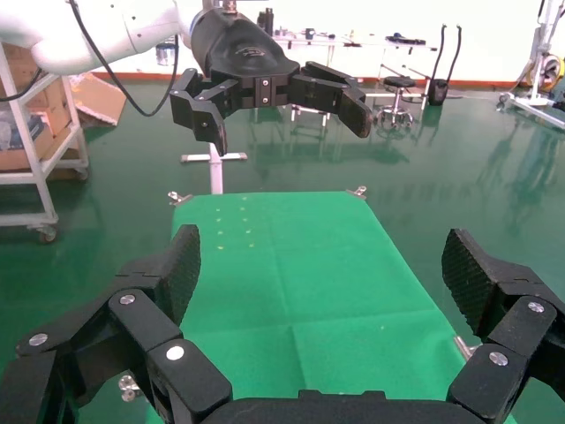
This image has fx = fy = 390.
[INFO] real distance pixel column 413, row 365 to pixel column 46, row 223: 179.6 cm
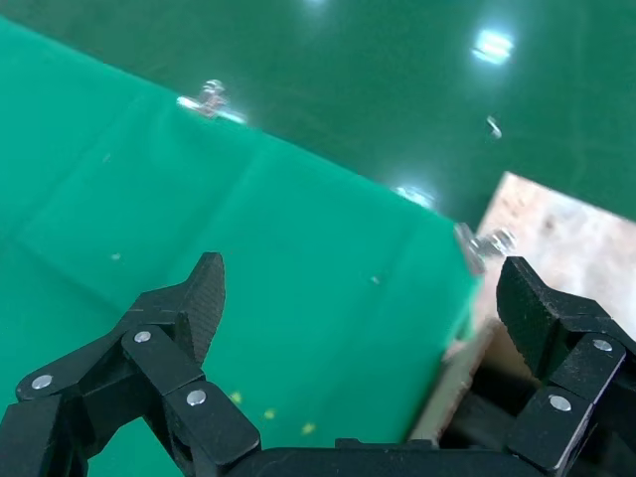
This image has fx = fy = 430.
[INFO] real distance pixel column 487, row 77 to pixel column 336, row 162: 24.0 cm
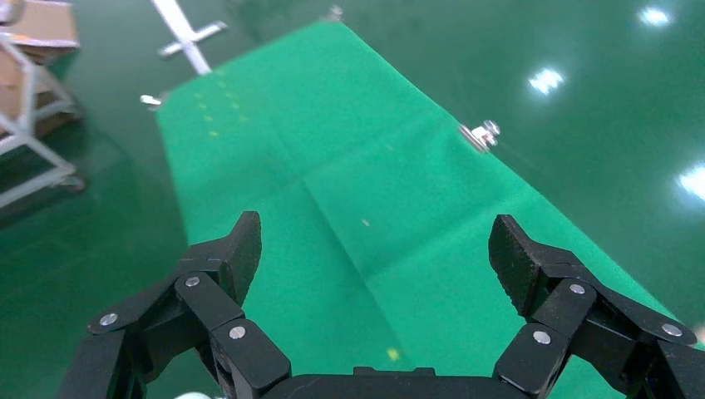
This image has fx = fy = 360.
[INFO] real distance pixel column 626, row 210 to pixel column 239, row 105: 84.5 cm
